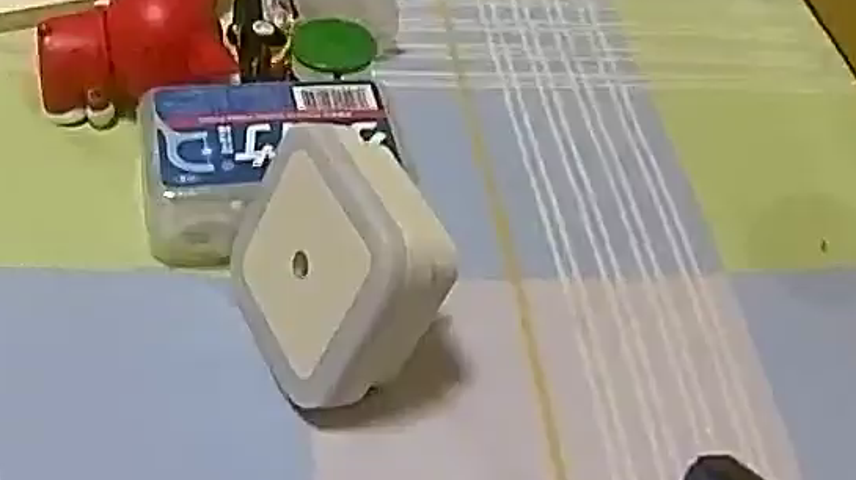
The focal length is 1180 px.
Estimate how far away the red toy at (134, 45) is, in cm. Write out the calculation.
Real size ≈ 6.5 cm
Edges: (40, 79), (218, 17)
Apparent size = √((218 − 40)² + (79 − 17)²) = 188 px
Depth = focal length × real size / apparent size = 1180 × 6.5 / 188 = 40.8 cm
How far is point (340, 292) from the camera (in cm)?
30.6
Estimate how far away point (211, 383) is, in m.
0.333
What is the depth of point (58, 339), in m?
0.340
